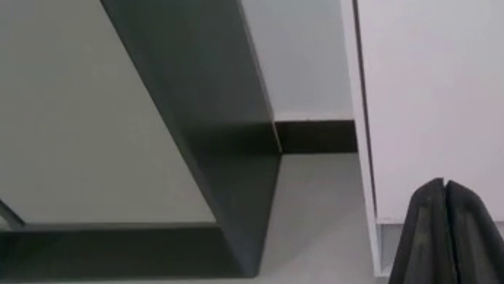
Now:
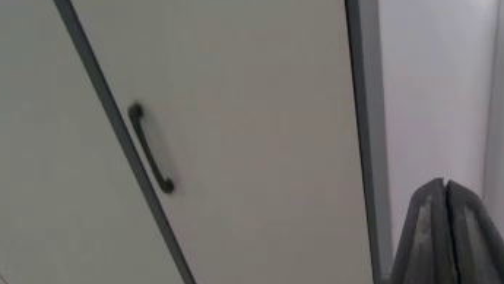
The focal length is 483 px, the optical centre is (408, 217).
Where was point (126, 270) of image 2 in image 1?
out of view
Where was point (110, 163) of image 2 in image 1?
out of view
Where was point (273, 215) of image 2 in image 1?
out of view
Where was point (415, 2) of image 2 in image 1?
out of view
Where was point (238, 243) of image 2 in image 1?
out of view
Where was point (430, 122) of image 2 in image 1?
out of view
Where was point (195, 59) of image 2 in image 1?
out of view
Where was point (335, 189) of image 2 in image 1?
out of view
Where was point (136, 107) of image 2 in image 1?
out of view
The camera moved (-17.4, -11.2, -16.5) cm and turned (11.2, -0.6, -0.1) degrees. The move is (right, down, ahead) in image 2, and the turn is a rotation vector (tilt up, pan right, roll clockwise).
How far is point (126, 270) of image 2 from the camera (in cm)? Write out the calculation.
In image 1: out of view, so can't triangulate
Depth by eye ≈ 54.0 cm
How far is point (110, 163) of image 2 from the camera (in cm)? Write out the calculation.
In image 1: out of view, so can't triangulate
Depth by eye ≈ 44.7 cm
